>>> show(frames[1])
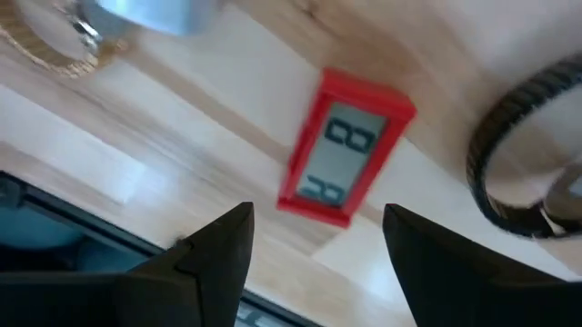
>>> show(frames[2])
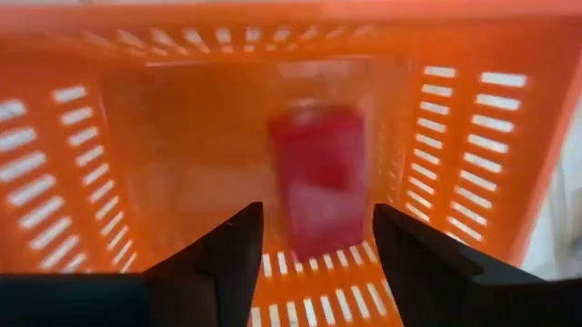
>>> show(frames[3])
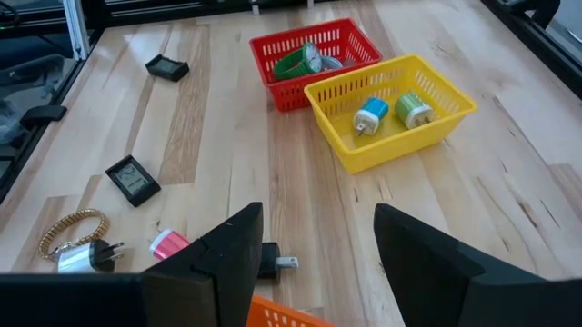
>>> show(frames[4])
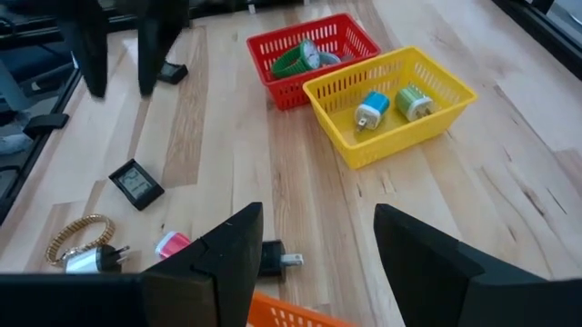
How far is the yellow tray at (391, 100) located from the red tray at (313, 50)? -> 12.7 cm
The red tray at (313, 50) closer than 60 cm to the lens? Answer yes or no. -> yes
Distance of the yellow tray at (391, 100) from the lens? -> 38.1 cm
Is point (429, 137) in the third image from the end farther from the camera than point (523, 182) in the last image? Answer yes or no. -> no
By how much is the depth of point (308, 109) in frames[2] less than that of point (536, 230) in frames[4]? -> 14.6 cm
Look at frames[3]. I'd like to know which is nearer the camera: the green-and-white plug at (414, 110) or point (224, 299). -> point (224, 299)
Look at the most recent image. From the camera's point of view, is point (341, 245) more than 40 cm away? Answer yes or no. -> no
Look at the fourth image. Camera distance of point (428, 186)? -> 30.9 cm
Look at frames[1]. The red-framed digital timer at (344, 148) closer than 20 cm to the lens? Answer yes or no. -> yes
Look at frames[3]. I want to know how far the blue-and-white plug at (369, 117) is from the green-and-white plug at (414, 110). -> 5.3 cm
